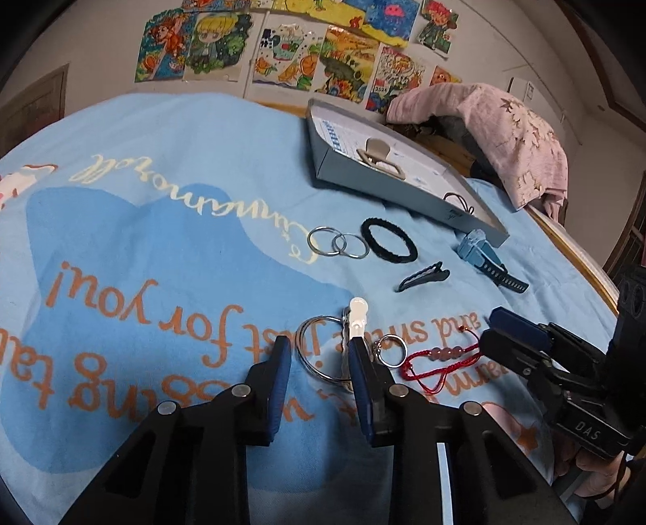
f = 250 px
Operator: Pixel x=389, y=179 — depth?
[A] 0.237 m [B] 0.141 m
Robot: [A] 0.237 m
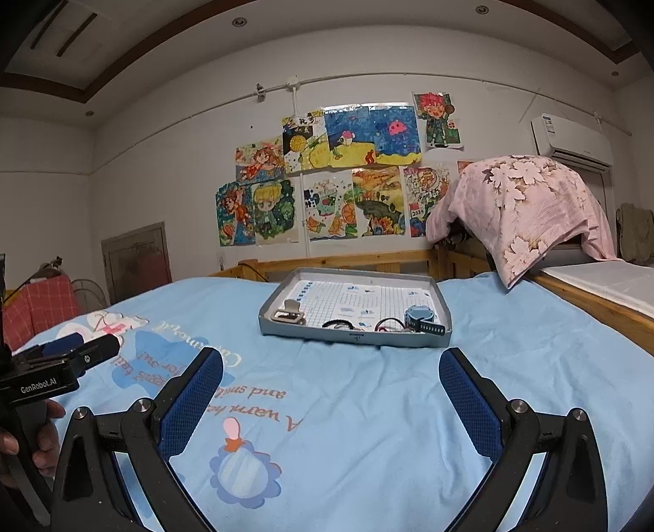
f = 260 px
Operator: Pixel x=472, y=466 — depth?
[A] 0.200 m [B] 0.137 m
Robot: [B] 0.137 m
